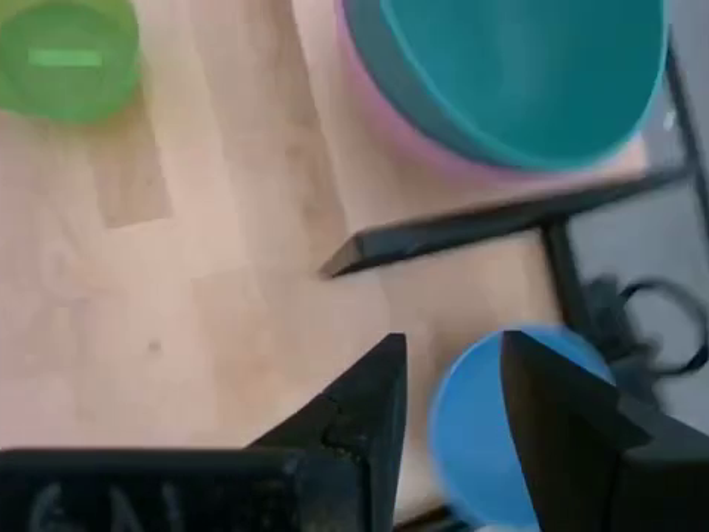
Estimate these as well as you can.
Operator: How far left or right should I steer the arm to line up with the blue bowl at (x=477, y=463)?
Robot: 5.1 centimeters to the right
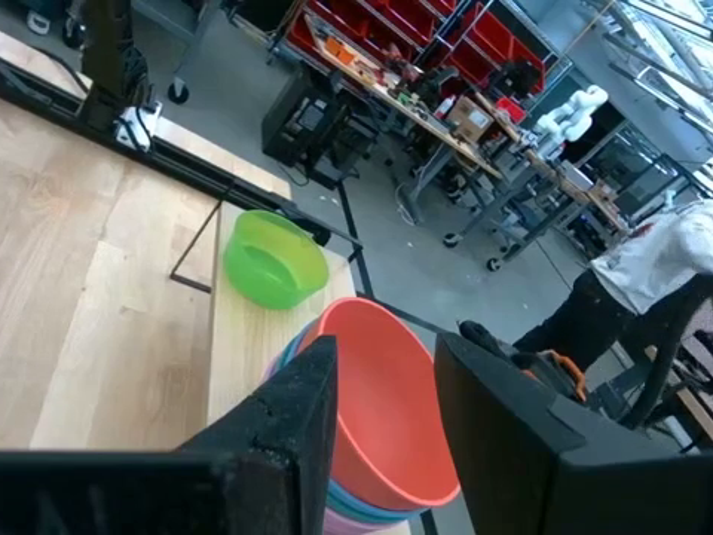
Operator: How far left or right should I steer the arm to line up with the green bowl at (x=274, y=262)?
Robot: 7.8 centimeters to the left
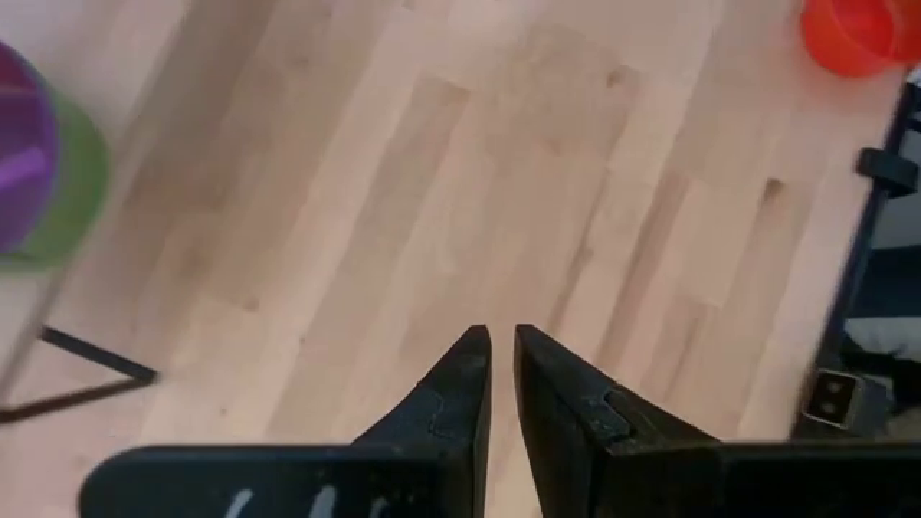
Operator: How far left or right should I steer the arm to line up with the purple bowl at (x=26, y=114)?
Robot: 21.0 centimeters to the left
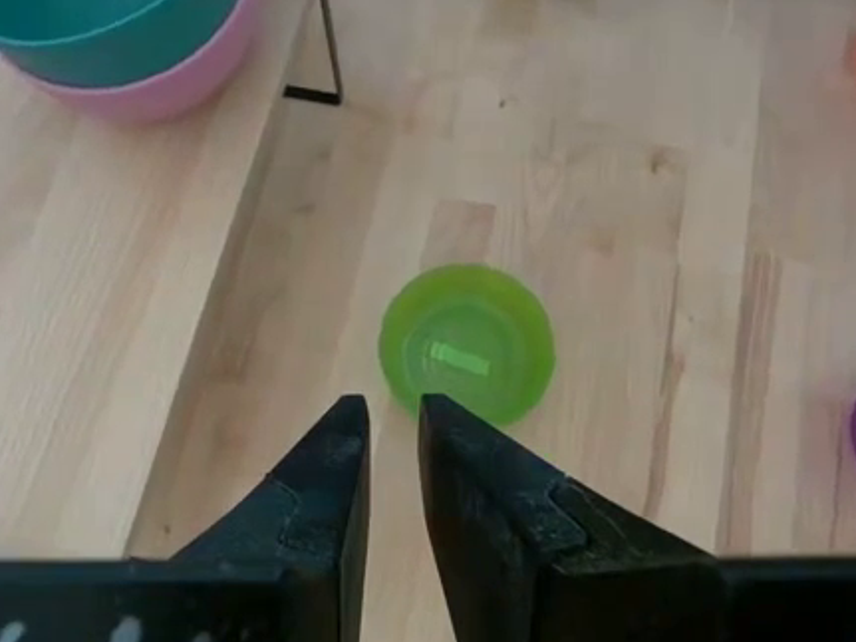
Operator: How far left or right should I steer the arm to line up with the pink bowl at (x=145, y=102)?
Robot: 11.3 centimeters to the left
